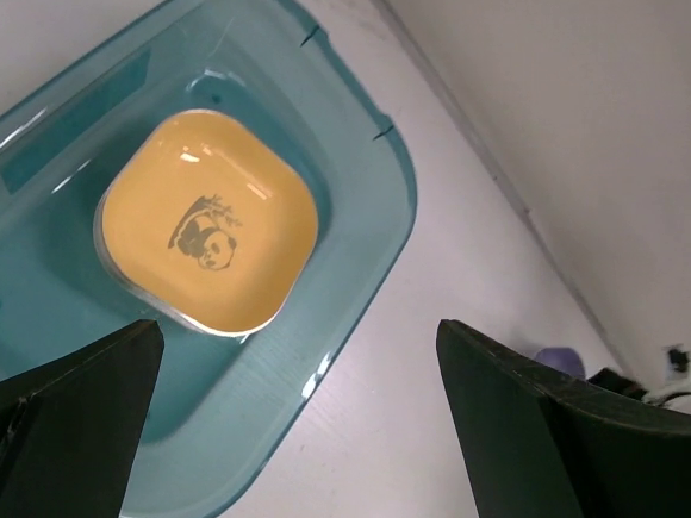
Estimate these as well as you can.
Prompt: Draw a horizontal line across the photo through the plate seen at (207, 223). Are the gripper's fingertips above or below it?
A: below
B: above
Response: A: below

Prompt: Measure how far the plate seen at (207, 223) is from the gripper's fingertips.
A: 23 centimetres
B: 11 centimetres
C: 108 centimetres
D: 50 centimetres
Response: A: 23 centimetres

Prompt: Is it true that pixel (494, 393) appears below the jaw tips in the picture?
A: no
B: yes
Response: B: yes

